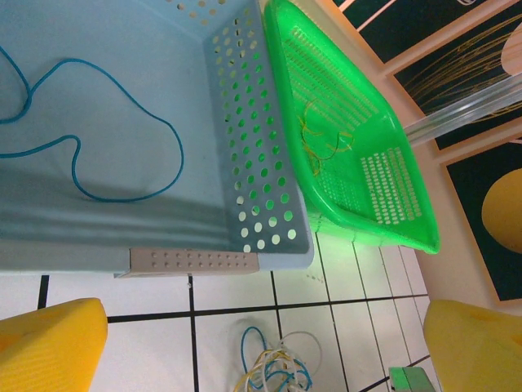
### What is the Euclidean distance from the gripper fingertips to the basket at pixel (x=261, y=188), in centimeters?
18.9

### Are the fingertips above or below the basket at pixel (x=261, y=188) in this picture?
below

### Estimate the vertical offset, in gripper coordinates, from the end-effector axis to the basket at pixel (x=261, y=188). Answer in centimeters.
down by 4.4

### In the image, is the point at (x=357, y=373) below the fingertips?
yes

